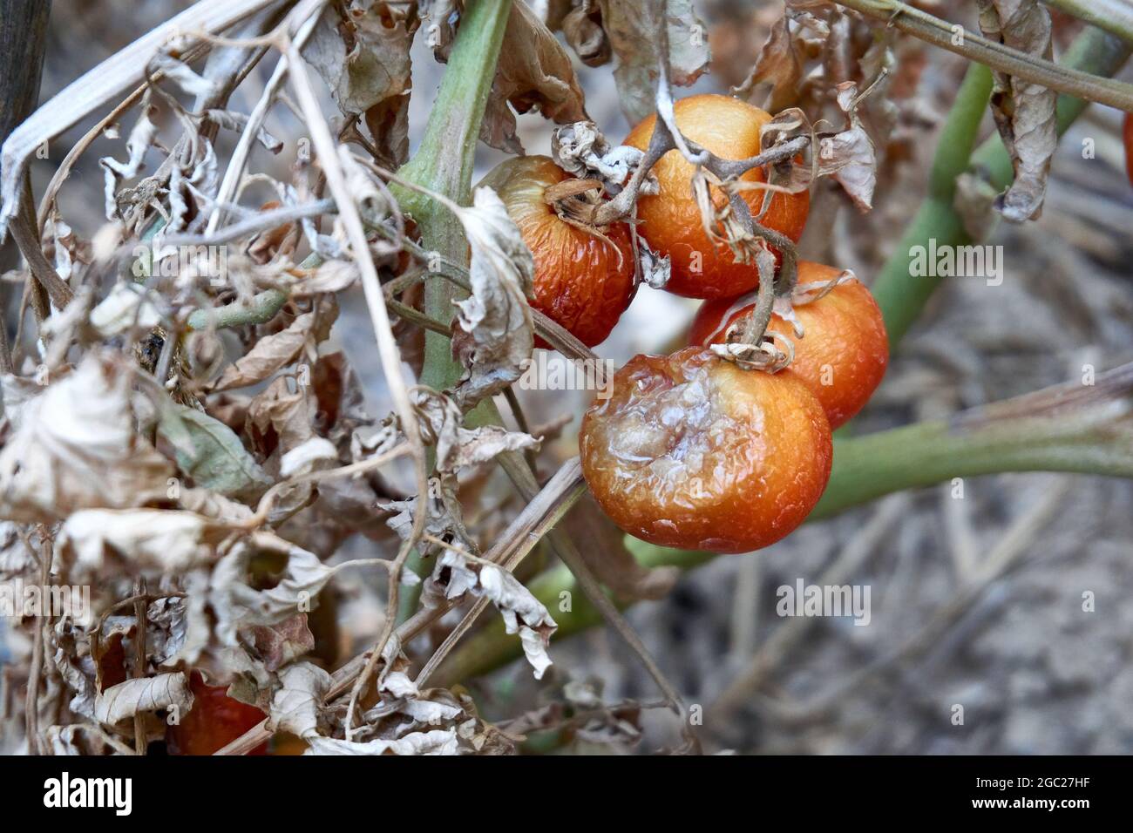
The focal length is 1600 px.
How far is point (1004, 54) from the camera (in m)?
0.360
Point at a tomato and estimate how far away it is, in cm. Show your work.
Location: (706, 452)
Opposite edges: (579, 441), (828, 463)
Apparent span = sqrt((828 - 579)^2 + (463 - 441)^2) = 250 px
Physical span ≈ 5.5 cm
Distance from the camera = focal length * physical span / apparent span = 1600 * 5.5 / 250 = 35.2 cm
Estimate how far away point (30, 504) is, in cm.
30.1
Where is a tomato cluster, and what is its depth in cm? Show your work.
Location: (695, 398)
Opposite edges: (627, 136), (770, 541)
Apparent span = sqrt((770 - 627)^2 + (541 - 136)^2) = 430 px
Physical span ≈ 9.6 cm
Distance from the camera = focal length * physical span / apparent span = 1600 * 9.6 / 430 = 35.7 cm
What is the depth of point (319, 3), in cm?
33.7
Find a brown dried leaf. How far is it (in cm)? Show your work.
Location: (494, 301)
Opposite edges: (490, 395), (497, 195)
Apparent span = sqrt((497 - 490)^2 + (395 - 195)^2) = 200 px
Physical span ≈ 4.1 cm
Distance from the camera = focal length * physical span / apparent span = 1600 * 4.1 / 200 = 32.8 cm
